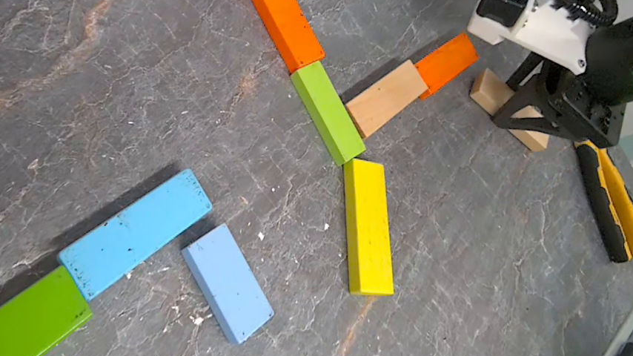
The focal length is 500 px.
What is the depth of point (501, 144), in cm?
47.4
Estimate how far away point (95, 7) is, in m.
0.328
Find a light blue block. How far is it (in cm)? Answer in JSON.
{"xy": [105, 256], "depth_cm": 26.6}
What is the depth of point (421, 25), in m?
0.479
